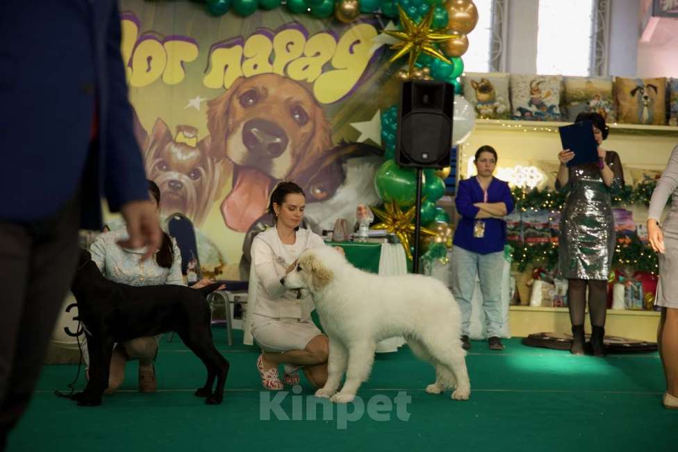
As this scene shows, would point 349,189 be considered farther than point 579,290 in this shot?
Yes

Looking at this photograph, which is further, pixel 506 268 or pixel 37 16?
pixel 506 268

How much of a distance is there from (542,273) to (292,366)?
13.9 ft

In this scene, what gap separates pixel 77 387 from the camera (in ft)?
15.1

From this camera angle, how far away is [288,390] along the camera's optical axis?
4598 mm

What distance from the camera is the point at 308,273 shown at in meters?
4.09

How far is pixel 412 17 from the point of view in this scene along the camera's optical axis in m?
7.85

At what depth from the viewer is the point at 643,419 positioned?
4.12 meters

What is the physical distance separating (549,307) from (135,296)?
5.05 m

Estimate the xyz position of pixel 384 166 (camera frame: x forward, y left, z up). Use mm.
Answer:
(7902, -435, 571)

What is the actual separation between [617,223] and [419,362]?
130 inches

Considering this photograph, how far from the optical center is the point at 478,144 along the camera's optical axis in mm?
8406

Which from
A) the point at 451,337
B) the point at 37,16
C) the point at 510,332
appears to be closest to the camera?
the point at 37,16

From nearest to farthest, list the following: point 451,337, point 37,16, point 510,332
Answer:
point 37,16 → point 451,337 → point 510,332

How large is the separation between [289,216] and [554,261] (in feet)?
14.1

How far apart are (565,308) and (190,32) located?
4.65m

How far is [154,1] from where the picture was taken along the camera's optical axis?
841 centimetres

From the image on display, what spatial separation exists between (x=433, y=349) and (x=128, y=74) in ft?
17.2

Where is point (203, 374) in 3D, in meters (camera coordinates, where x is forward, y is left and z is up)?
(5.14, 0.84, -0.92)

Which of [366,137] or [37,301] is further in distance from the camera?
[366,137]

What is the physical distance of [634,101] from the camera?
8438 mm

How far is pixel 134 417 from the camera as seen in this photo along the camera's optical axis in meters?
3.79

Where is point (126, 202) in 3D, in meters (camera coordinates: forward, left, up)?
(1.55, 0.40, 0.04)
